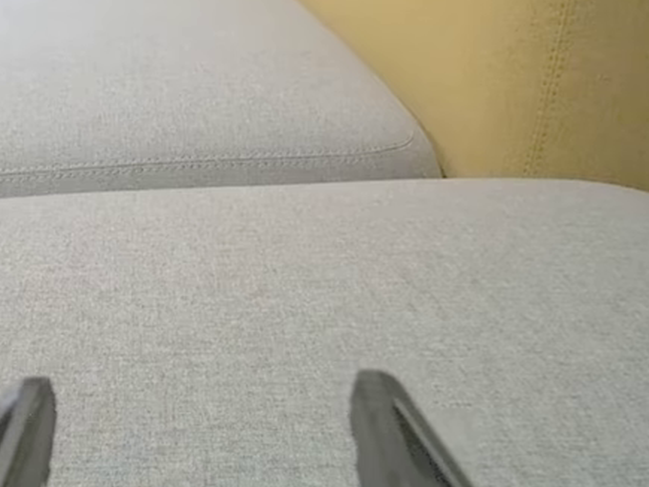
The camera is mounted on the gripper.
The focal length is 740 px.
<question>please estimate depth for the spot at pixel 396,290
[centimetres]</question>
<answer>33.2 centimetres.</answer>
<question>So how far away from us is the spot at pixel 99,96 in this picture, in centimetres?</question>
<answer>65.2 centimetres.</answer>
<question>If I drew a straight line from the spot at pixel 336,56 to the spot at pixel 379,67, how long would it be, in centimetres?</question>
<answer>7.3 centimetres.</answer>
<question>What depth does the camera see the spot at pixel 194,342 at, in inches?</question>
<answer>11.0 inches.</answer>
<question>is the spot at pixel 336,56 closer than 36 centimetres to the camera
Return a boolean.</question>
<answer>False</answer>
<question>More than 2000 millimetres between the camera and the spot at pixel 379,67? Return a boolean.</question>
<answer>False</answer>
